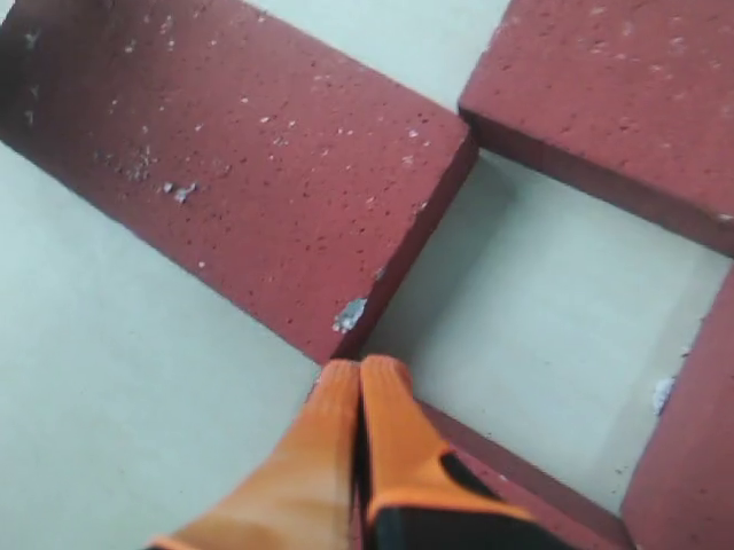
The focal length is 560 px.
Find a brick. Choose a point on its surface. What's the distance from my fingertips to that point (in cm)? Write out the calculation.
Where the fingertips would meet: at (362, 401), depth ≈ 12.0 cm
Brick: at (327, 171), depth ≈ 23.9 cm
Ahead = object depth − fingertip depth = 23.9 − 12.0 = 11.9 cm
Right of the fingertips ≈ -1.6 cm
Down from the fingertips ≈ -6.6 cm
Straight-line distance = √(ahead² + right² + down²) = √(11.9² + (-1.6)² + (-6.6)²) = 13.7 cm
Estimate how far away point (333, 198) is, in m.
0.24
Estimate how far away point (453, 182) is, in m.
0.25
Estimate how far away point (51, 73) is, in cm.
27.1
